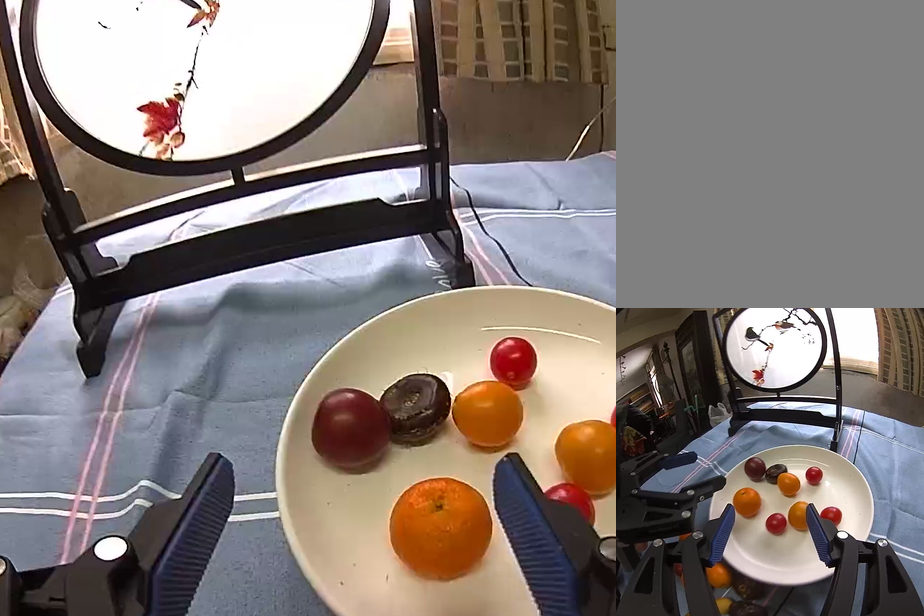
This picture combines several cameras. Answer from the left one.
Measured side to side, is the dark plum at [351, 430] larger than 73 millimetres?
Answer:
no
